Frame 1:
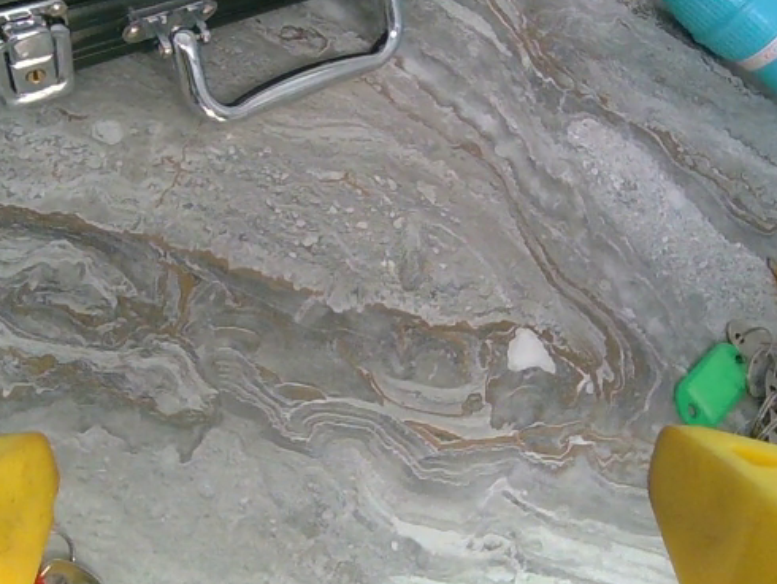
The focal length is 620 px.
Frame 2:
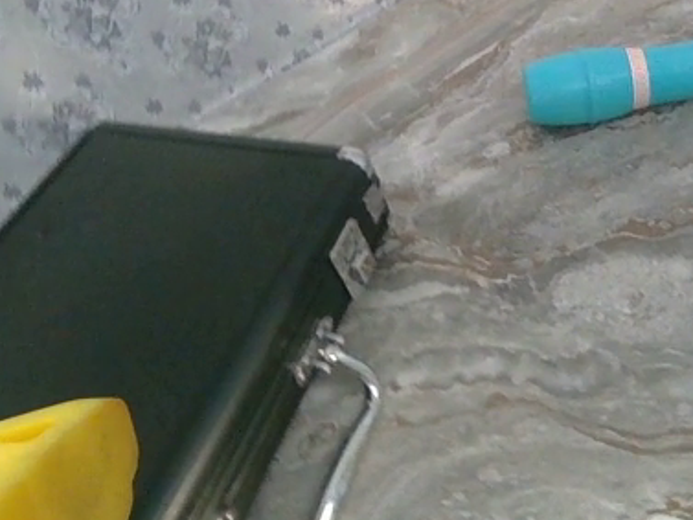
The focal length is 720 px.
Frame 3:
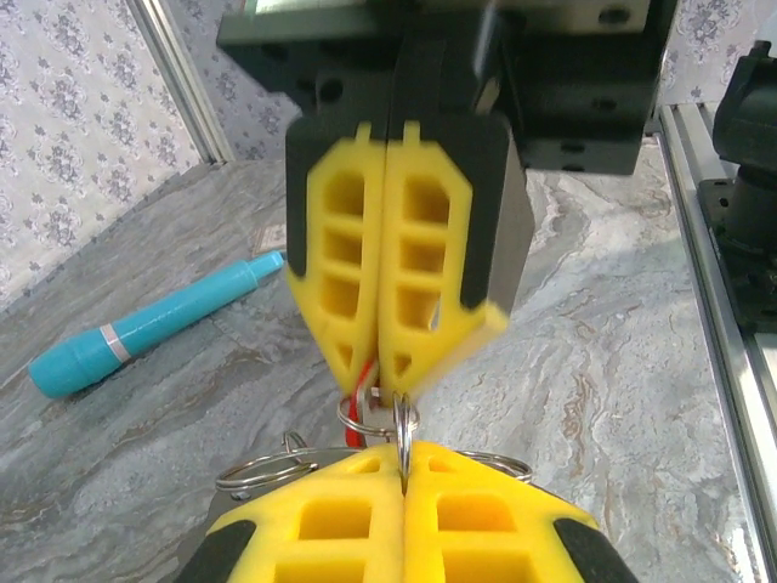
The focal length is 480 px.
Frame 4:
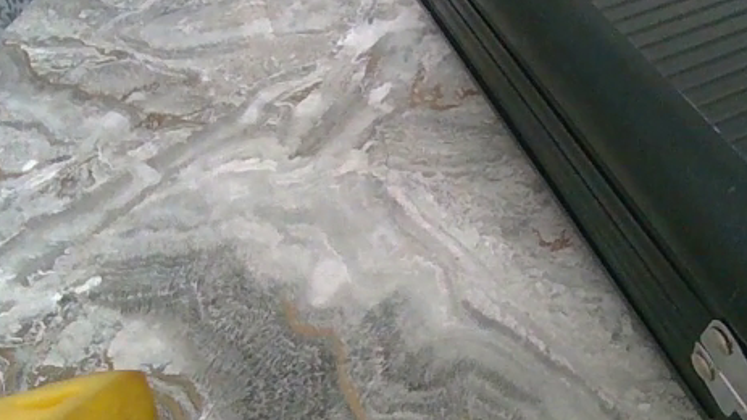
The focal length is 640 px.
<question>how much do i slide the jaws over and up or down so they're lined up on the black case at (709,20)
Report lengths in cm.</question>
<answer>right 5.3 cm, up 4.1 cm</answer>
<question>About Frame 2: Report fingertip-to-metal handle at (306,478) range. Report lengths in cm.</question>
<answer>approx. 26.7 cm</answer>
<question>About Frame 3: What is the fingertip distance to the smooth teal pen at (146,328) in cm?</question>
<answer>approx. 39.9 cm</answer>
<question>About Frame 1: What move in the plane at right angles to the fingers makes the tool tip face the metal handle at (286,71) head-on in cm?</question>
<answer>left 2.6 cm, up 2.0 cm</answer>
